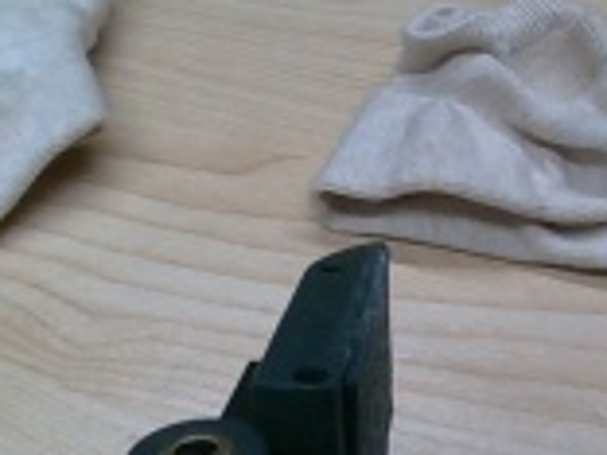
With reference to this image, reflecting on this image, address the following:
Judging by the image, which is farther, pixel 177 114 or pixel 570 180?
pixel 177 114

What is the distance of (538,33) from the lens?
207mm

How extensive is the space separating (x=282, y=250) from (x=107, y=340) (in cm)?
4.3

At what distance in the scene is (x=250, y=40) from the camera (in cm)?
27.9

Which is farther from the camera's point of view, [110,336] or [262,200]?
[262,200]

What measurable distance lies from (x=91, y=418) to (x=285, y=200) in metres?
0.07

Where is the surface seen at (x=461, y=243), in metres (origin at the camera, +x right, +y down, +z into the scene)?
(0.036, 0.004, 0.192)

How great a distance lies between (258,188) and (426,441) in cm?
8.9

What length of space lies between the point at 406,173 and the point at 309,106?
64mm

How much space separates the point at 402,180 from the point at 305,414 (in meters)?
0.12

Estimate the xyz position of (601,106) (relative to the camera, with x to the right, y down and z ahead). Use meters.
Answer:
(0.070, -0.029, 0.193)

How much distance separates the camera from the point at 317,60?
26.5cm

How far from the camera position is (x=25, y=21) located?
0.26 metres

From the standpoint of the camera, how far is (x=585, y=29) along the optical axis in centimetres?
19.9

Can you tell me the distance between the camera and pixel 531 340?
6.64 inches

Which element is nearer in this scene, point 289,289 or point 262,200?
point 289,289

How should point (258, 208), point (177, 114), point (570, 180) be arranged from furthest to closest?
point (177, 114) > point (258, 208) > point (570, 180)

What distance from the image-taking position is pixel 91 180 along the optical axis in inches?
9.04

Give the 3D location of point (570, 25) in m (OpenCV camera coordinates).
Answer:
(0.065, -0.050, 0.203)

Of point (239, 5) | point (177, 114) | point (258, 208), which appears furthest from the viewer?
point (239, 5)

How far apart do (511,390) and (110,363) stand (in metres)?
0.08

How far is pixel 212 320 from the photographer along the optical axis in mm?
185

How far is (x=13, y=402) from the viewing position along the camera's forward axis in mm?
175
